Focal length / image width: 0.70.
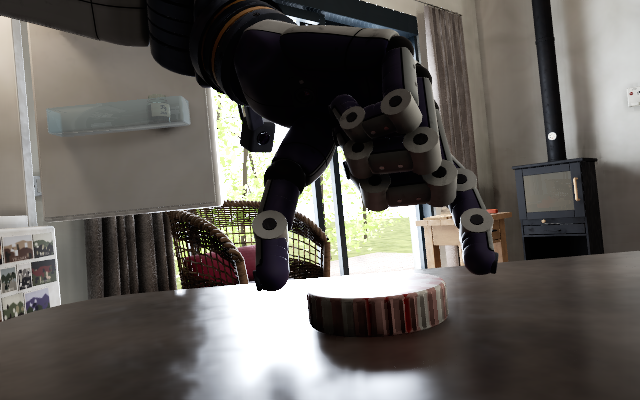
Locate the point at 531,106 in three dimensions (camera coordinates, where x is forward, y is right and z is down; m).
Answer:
(3.920, 1.822, -0.806)

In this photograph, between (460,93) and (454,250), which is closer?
(454,250)

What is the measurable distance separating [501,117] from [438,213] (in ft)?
3.883

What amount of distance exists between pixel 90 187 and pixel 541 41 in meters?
3.452

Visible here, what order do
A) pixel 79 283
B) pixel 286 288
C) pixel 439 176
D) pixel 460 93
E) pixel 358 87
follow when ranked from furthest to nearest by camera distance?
pixel 460 93 → pixel 79 283 → pixel 286 288 → pixel 358 87 → pixel 439 176

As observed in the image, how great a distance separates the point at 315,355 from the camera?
0.160m

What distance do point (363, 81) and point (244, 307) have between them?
0.138 meters

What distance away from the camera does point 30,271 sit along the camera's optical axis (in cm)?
141.5

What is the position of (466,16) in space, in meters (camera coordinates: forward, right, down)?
(4.107, 1.322, -1.656)

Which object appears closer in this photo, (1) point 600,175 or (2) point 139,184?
(2) point 139,184

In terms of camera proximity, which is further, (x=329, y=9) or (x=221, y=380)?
(x=329, y=9)

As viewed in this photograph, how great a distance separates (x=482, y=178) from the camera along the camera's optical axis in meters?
4.080

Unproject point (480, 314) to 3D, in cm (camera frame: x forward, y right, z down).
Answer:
(19.3, 6.8, 4.9)

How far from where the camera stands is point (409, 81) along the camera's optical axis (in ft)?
0.632

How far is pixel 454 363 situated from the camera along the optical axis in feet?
0.459

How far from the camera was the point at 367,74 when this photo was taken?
21.9 cm

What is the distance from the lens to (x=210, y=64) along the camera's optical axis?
0.882 ft

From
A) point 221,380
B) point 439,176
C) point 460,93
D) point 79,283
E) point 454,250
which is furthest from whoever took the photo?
point 460,93

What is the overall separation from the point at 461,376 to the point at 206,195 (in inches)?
56.51

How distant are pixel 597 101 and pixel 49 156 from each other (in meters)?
3.769

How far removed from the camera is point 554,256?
3.742 meters

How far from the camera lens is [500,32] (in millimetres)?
4066

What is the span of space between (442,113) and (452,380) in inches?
143.01
